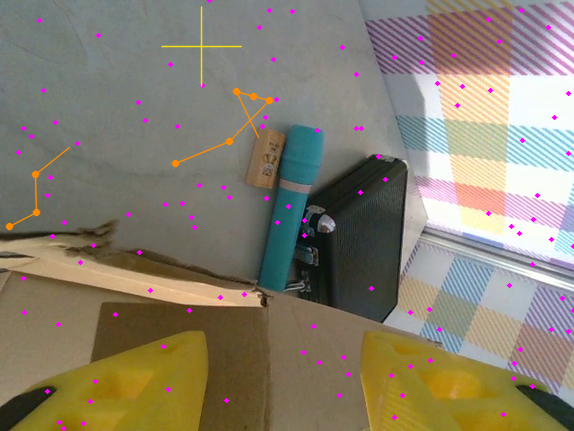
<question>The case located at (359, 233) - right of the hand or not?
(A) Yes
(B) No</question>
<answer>(A)</answer>
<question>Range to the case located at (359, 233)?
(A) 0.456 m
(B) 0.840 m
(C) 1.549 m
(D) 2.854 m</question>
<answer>(A)</answer>
